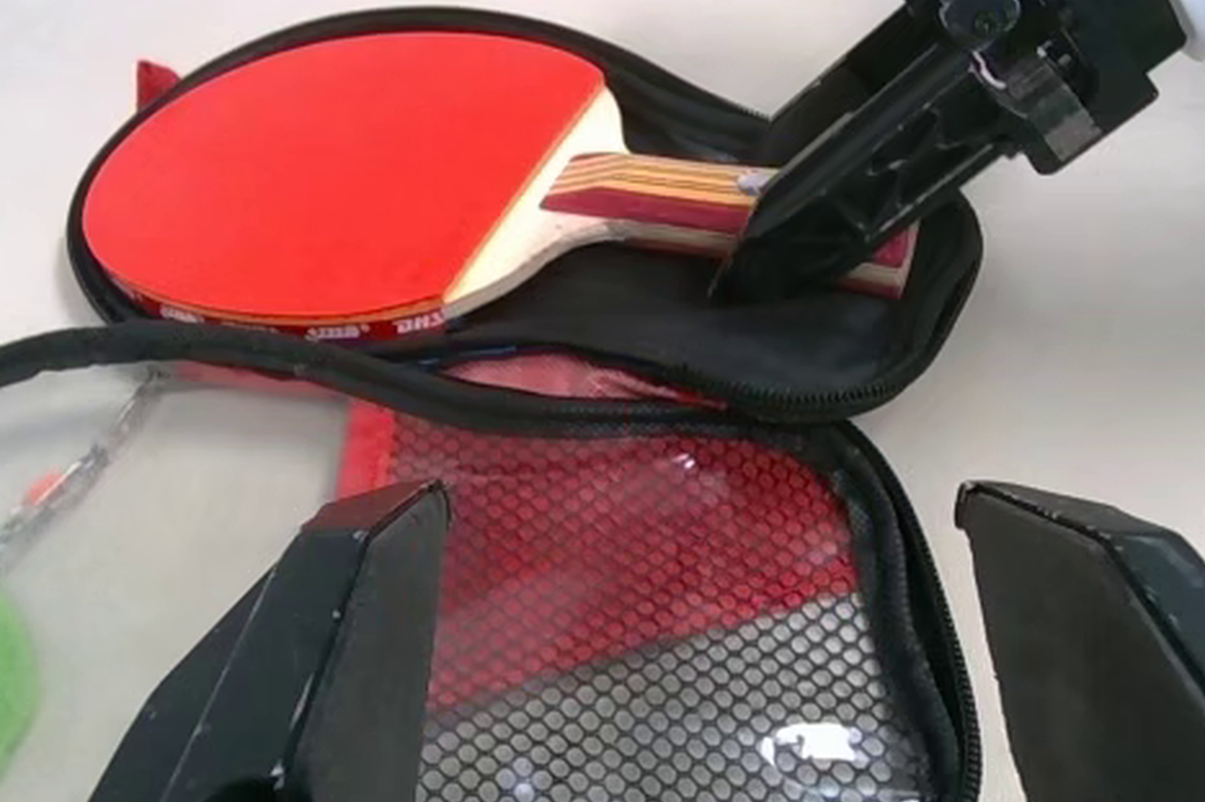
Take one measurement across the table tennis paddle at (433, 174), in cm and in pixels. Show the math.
Real size ≈ 14.9 cm
Edges: (85, 238), (623, 140)
Size in pixels = √((623 − 85)² + (238 − 140)²) = 547 px
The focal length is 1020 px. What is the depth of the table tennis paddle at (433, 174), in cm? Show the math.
Depth = focal length × real size / size in pixels = 1020 × 14.9 / 547 = 27.8 cm
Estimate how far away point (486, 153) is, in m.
0.28
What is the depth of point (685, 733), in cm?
17.8
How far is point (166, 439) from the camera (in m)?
0.23
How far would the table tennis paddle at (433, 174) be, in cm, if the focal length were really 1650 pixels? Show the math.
Depth = focal length × real size / size in pixels = 1650 × 14.9 / 547 = 44.9 cm
